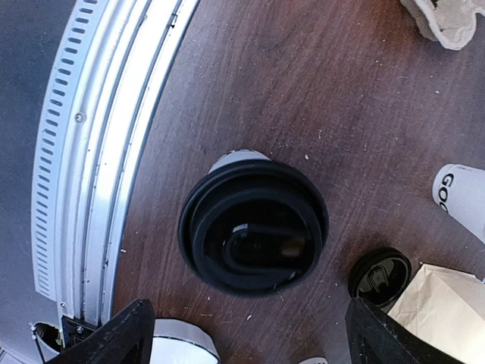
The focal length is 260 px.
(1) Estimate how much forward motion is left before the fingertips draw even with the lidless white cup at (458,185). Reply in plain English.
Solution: The axial distance from the jaws to the lidless white cup at (458,185) is 15.0 cm.
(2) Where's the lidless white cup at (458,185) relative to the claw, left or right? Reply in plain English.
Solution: To bring the tool in line with the lidless white cup at (458,185), nudge it right.
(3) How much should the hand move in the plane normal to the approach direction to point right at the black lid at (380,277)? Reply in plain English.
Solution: To center the black lid at (380,277) on the tool axis, the gripper moves 17.5 cm right and 14.8 cm down.
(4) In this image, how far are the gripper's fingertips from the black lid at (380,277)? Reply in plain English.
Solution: Measured from the fingertips, the black lid at (380,277) is 27.6 cm away.
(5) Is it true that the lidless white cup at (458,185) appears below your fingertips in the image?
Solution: No.
